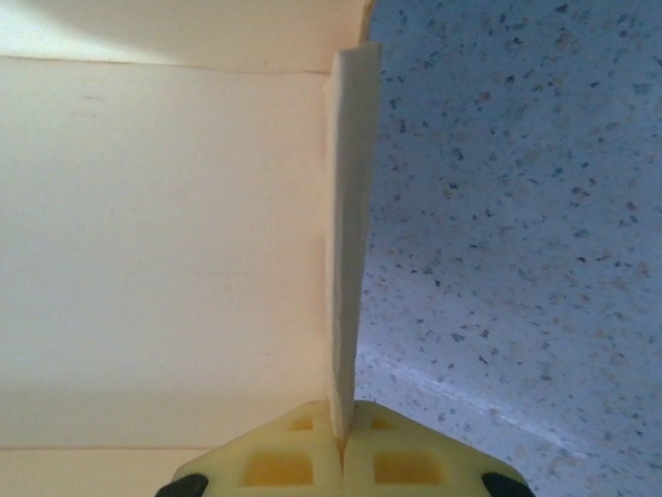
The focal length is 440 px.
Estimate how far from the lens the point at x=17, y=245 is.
10.5 centimetres.
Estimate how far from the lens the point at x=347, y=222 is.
6.5 centimetres.
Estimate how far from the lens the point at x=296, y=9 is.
9.0 centimetres.
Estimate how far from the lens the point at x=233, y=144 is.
10.0 centimetres.
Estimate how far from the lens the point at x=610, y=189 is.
13.0 centimetres.
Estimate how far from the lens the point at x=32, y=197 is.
10.3 centimetres.
